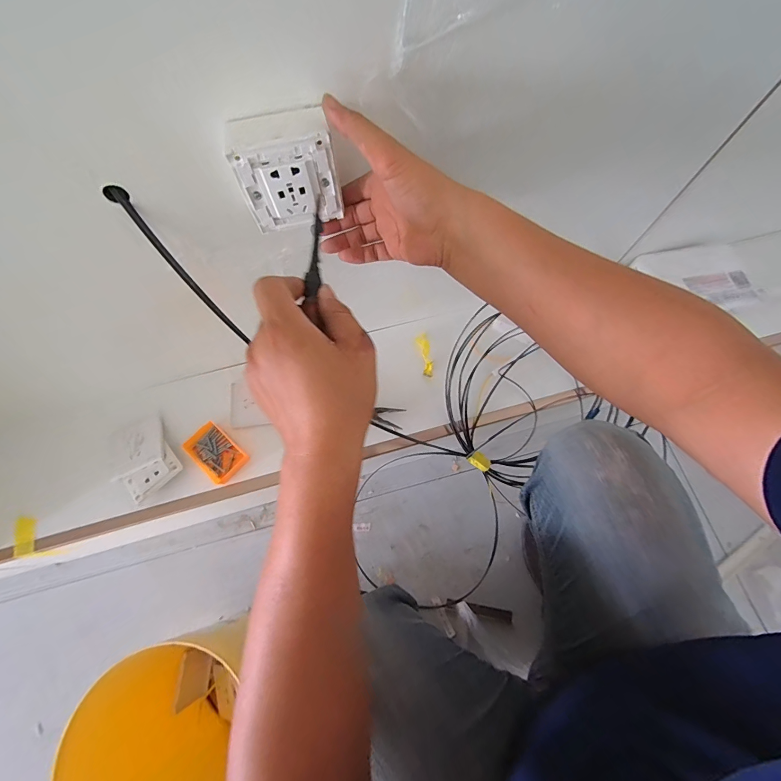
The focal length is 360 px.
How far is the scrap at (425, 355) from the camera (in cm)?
66.4
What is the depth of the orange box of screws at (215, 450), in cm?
61.3
